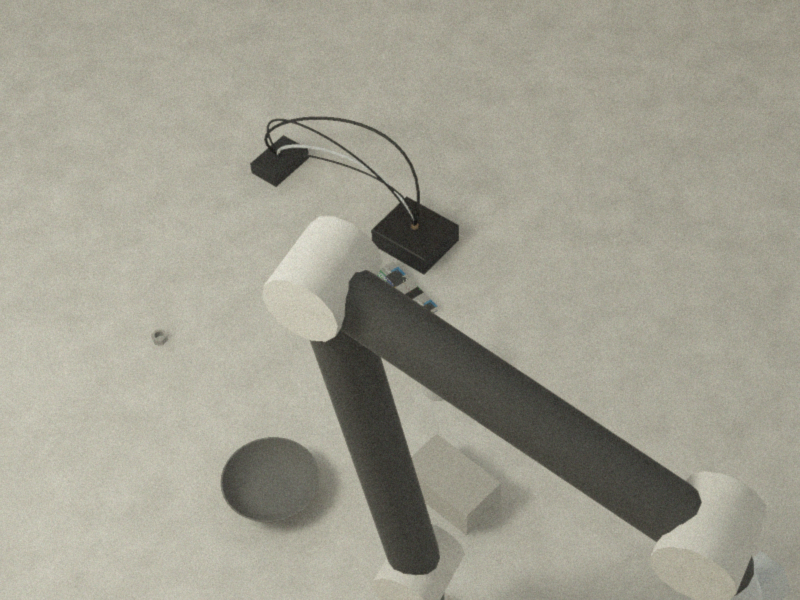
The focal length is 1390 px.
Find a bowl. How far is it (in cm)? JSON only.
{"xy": [269, 479], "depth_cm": 228.8}
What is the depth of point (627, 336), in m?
2.461
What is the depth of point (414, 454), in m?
2.242
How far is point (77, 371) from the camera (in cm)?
244.2
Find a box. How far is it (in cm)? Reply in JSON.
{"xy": [455, 484], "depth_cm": 220.5}
